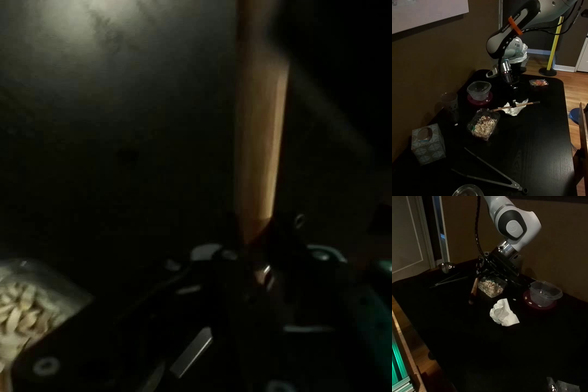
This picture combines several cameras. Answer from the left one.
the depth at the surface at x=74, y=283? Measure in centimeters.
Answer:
~31.2 centimetres
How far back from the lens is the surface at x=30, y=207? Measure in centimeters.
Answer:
~26.9 centimetres
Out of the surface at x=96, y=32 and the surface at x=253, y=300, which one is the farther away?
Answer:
the surface at x=96, y=32
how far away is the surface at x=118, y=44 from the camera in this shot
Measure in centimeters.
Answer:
~27.6 centimetres
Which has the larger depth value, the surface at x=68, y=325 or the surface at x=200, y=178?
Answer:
the surface at x=200, y=178
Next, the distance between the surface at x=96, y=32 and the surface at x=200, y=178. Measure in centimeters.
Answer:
~16.0 centimetres
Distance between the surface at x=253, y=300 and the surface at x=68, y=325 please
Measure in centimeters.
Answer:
~4.5 centimetres
